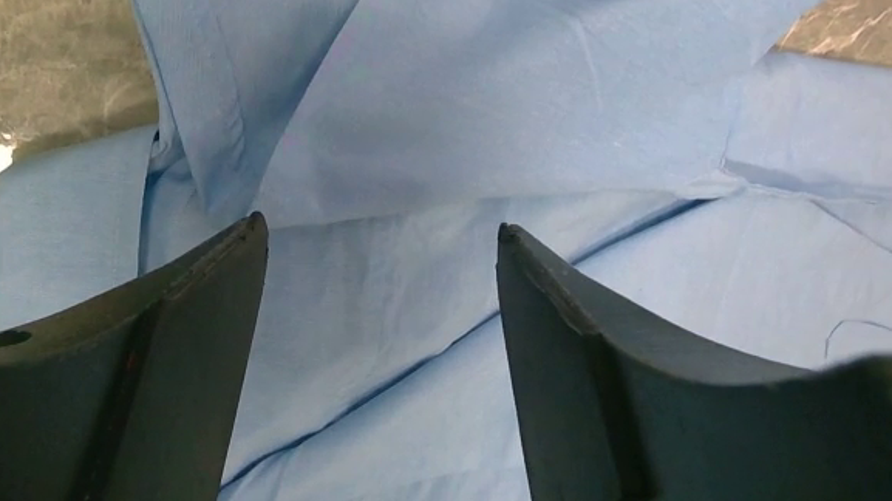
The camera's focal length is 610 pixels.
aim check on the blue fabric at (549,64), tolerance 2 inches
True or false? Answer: False.
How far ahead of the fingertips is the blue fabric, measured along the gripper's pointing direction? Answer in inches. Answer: 3.7 inches.
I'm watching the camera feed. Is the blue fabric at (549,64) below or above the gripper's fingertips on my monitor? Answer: Above.
